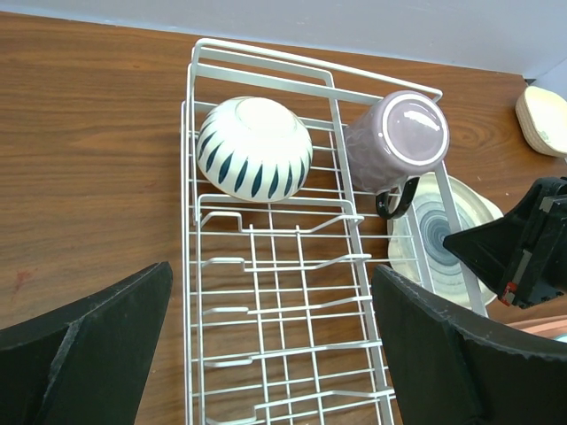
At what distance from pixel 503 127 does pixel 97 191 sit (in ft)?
2.178

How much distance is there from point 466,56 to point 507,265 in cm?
49.8

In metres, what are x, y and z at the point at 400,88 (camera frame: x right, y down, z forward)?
(0.179, -0.205, 0.554)

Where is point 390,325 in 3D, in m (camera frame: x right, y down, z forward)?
(0.035, 0.039, 0.121)

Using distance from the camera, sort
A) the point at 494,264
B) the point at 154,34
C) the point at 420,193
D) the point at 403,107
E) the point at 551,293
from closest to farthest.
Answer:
1. the point at 551,293
2. the point at 494,264
3. the point at 403,107
4. the point at 154,34
5. the point at 420,193

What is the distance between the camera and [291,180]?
30.4cm

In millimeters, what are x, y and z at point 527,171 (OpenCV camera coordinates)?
(422, -78, 604)

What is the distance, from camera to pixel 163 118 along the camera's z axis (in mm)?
387

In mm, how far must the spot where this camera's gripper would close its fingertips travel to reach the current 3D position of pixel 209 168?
165

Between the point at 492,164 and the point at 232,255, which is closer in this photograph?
the point at 232,255

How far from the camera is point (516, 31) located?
1.942 ft

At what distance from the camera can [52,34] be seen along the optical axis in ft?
1.226

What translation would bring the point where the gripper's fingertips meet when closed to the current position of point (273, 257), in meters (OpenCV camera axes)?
(-0.009, 0.020, 0.221)

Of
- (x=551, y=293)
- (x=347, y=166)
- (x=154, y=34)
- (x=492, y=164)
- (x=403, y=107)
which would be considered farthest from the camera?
(x=492, y=164)

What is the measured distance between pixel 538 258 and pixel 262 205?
25.7cm

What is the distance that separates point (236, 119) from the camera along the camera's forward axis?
0.941 feet

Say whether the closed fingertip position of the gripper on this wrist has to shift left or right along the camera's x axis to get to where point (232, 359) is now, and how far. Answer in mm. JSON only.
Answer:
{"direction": "left", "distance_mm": 45}

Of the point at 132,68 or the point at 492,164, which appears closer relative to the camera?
the point at 132,68

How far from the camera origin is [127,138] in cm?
36.3

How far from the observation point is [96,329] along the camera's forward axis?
0.294ft

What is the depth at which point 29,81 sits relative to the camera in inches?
13.68

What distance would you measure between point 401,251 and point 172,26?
400 mm

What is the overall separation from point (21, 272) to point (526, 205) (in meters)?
0.410

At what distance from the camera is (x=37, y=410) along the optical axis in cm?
6.9

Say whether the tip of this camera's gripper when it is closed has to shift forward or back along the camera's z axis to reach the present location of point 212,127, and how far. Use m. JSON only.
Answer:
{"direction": "forward", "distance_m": 0.139}

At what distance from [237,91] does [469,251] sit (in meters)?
0.321
